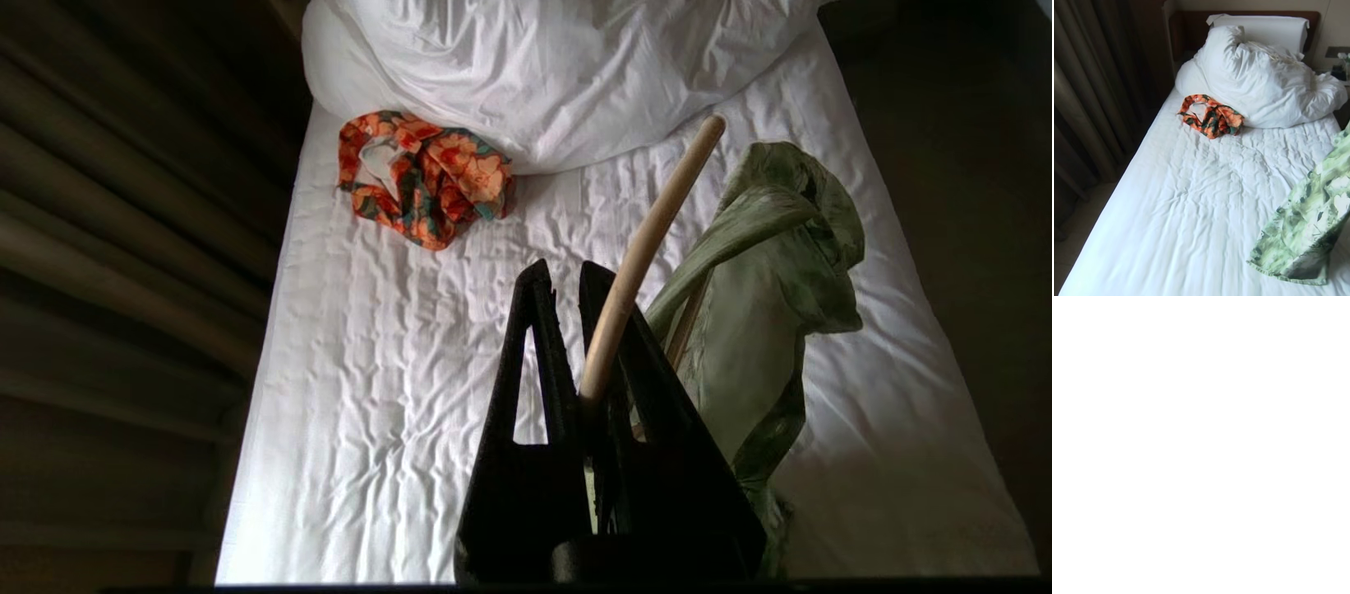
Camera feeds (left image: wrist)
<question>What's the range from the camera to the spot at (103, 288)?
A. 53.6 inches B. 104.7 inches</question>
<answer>A. 53.6 inches</answer>
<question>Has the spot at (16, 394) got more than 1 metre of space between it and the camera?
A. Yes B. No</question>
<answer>A. Yes</answer>
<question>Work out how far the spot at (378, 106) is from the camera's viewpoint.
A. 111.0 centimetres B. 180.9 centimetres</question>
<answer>A. 111.0 centimetres</answer>
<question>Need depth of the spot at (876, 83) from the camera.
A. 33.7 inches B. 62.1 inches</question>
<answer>B. 62.1 inches</answer>
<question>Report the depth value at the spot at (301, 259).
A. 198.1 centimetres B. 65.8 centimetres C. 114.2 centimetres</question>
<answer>C. 114.2 centimetres</answer>
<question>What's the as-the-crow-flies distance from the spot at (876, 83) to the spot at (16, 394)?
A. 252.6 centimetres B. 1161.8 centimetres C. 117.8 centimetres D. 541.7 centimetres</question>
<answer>A. 252.6 centimetres</answer>
